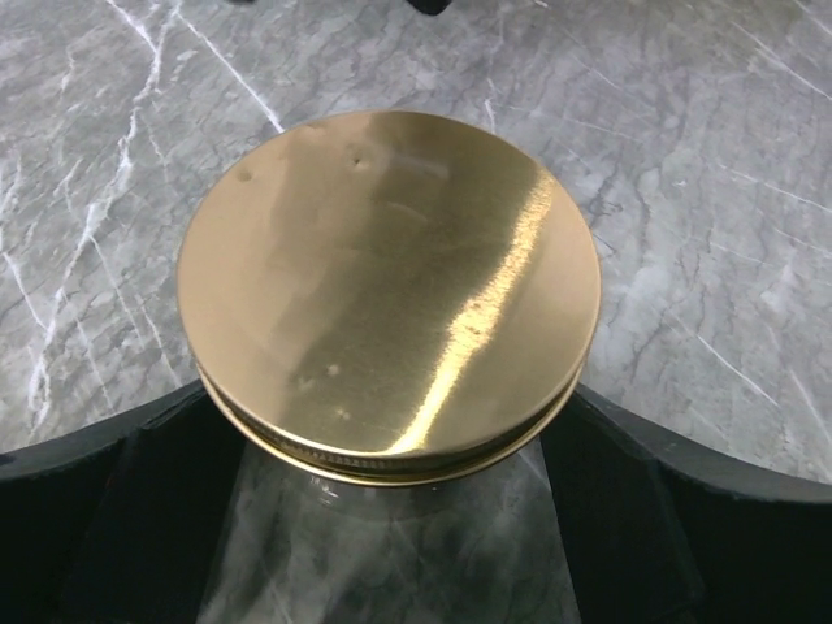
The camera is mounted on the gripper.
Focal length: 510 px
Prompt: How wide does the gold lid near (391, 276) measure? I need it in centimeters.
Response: 7.7 cm.

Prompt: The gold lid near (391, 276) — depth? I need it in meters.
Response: 0.095 m.

